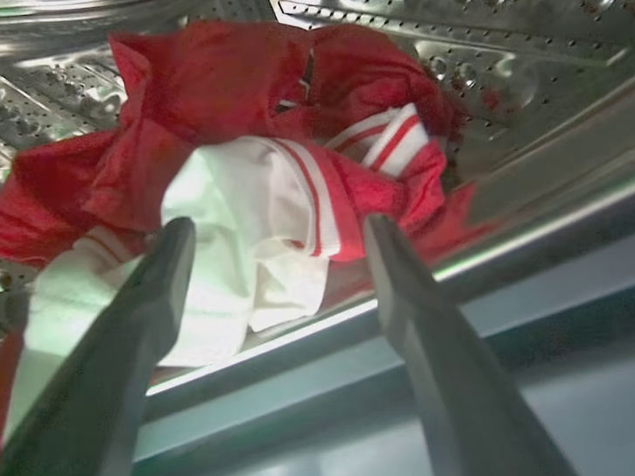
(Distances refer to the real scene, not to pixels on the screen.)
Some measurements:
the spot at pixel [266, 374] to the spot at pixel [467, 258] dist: 7.3 centimetres.
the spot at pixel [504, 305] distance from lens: 12.7 centimetres.
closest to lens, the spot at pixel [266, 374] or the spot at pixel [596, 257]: The spot at pixel [596, 257].
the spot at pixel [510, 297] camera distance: 12.6 centimetres.
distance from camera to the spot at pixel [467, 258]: 13.5 centimetres.
